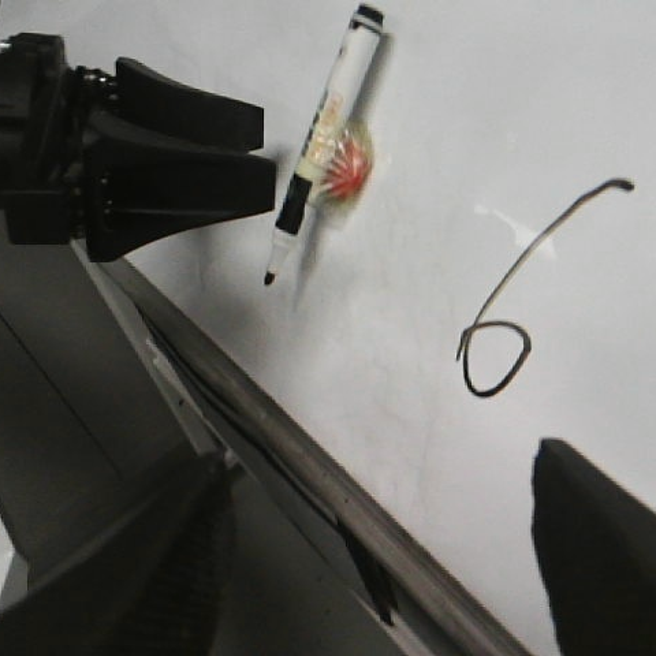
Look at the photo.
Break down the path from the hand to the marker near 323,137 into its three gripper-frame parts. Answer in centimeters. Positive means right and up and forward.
(-2.5, 3.8, 23.1)

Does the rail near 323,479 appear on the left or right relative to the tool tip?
left

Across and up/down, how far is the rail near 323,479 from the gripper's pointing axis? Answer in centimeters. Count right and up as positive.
(-2.7, -12.5)

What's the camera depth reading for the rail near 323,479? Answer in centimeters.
33.7

